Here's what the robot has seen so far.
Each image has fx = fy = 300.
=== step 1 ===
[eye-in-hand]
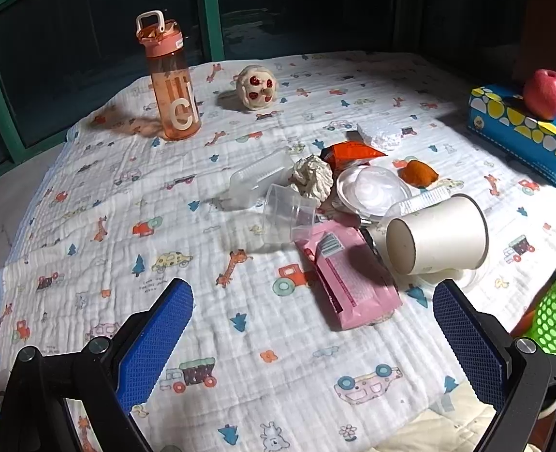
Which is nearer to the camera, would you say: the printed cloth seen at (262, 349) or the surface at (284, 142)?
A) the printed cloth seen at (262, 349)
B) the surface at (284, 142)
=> A) the printed cloth seen at (262, 349)
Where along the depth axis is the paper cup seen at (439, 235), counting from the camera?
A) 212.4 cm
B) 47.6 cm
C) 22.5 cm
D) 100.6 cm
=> C) 22.5 cm
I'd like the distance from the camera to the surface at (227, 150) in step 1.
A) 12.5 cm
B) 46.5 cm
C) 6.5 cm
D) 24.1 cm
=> B) 46.5 cm
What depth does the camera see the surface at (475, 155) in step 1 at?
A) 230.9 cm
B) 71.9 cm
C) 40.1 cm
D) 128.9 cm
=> C) 40.1 cm
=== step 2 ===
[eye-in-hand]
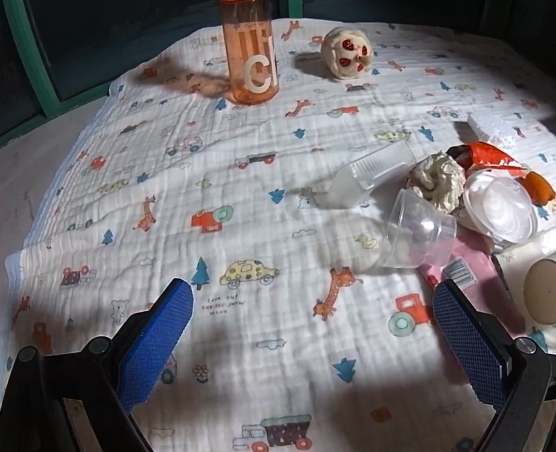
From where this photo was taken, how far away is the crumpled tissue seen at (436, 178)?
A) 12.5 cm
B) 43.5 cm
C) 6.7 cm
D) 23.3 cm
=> D) 23.3 cm
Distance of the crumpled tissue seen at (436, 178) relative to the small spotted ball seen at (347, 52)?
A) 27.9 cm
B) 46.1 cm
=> A) 27.9 cm
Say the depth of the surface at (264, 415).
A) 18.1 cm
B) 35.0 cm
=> A) 18.1 cm
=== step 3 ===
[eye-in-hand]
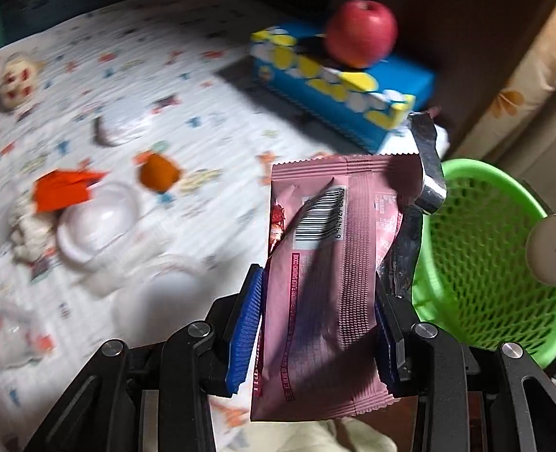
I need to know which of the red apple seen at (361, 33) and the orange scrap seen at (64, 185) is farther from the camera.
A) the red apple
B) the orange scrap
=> A) the red apple
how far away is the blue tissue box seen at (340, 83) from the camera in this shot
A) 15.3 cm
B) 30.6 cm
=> B) 30.6 cm
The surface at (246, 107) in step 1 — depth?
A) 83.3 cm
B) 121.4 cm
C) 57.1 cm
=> C) 57.1 cm
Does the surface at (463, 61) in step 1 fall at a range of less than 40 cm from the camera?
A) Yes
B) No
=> B) No
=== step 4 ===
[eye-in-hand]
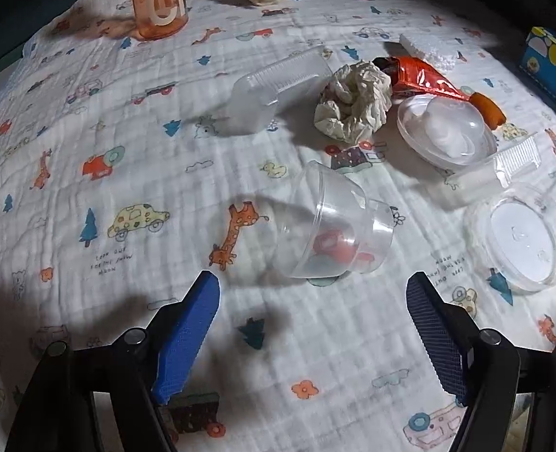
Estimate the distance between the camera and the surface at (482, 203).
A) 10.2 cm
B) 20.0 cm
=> B) 20.0 cm
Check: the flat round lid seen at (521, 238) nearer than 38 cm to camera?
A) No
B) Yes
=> B) Yes
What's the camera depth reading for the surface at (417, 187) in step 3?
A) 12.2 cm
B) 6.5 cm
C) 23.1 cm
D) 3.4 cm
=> A) 12.2 cm
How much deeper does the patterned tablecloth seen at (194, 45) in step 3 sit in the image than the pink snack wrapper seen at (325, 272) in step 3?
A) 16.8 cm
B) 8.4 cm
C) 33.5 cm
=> C) 33.5 cm
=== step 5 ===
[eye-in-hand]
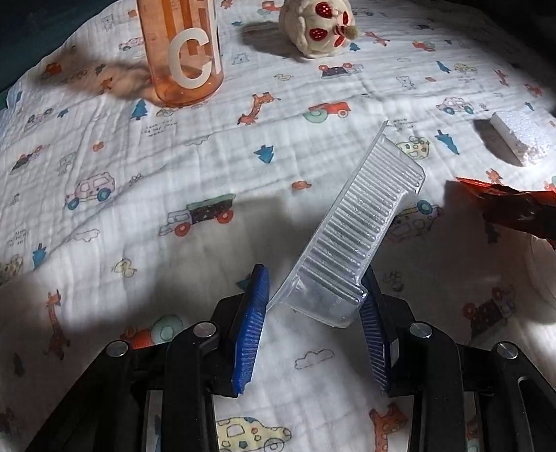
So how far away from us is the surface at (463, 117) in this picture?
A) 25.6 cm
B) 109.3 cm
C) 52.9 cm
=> A) 25.6 cm
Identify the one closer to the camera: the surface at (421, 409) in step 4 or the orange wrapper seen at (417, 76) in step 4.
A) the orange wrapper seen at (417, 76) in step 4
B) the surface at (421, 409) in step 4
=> B) the surface at (421, 409) in step 4
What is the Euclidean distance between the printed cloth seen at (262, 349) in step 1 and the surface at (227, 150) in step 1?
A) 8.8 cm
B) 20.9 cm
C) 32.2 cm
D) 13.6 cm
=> C) 32.2 cm
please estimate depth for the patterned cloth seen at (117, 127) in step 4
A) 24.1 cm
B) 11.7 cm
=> A) 24.1 cm
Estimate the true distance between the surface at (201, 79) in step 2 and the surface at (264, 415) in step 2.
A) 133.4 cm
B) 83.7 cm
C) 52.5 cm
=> C) 52.5 cm
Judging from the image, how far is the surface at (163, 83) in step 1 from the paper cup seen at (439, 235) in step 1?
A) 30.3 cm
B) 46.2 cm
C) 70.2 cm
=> B) 46.2 cm
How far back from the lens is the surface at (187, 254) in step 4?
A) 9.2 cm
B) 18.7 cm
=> B) 18.7 cm
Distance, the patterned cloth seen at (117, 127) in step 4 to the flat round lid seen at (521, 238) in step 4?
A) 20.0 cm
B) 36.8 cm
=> B) 36.8 cm
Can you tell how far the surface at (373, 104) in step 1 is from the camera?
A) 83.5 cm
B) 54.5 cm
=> B) 54.5 cm
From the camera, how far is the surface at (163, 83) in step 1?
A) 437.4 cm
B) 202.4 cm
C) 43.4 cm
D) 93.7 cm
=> C) 43.4 cm
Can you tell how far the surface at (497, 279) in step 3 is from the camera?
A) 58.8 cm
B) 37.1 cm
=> B) 37.1 cm
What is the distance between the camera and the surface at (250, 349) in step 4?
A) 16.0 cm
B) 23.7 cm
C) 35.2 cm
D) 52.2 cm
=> A) 16.0 cm
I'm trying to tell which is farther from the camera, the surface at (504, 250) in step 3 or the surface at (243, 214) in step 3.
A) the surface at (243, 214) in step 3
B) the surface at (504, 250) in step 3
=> B) the surface at (504, 250) in step 3
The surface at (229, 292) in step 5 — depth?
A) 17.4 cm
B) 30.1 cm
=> A) 17.4 cm
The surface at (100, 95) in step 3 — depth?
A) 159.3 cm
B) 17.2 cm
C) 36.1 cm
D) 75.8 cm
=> C) 36.1 cm
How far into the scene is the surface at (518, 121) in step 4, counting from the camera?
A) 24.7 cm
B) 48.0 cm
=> A) 24.7 cm
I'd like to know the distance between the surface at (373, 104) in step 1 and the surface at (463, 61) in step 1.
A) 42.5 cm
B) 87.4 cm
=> A) 42.5 cm
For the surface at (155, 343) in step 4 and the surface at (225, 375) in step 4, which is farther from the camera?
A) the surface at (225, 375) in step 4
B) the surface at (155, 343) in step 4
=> A) the surface at (225, 375) in step 4
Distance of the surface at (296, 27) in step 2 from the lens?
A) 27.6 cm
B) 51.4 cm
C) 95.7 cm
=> B) 51.4 cm
